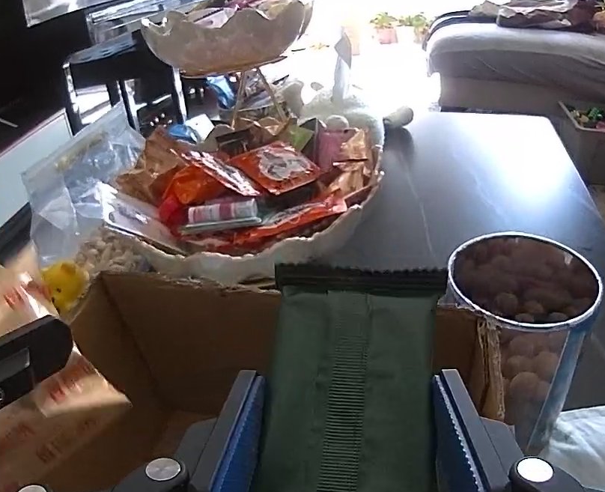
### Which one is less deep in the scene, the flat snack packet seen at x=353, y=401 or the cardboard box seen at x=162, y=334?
flat snack packet

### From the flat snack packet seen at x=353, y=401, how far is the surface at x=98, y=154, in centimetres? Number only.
50.8

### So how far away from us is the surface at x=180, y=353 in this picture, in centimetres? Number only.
29.4

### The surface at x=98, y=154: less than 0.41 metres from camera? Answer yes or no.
No

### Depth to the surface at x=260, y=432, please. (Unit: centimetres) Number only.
10.9

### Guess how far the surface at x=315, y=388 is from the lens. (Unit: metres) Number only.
0.114

